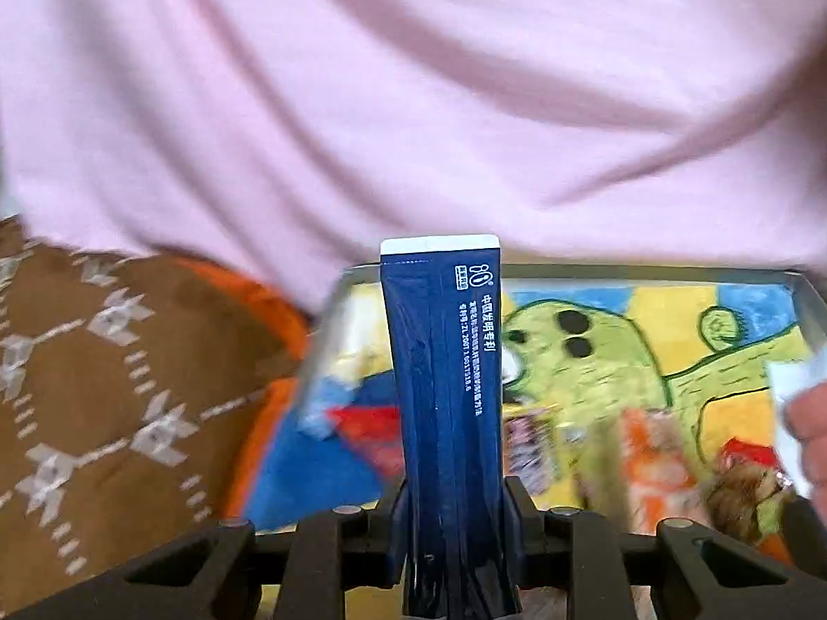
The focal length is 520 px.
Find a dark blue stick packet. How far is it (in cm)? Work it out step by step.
Location: (444, 451)
Opposite edges: (403, 436), (500, 431)
Size in the image = sqrt((500 - 403)**2 + (436 - 431)**2) = 97 px
Physical size ~ 2.2 cm
Distance = focal length * physical size / size in the image = 520 * 2.2 / 97 = 11.8 cm
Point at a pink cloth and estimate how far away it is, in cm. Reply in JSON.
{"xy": [274, 81], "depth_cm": 29.0}
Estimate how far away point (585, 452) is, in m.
0.279
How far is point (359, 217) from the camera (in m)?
0.335
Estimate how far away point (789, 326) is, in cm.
33.4
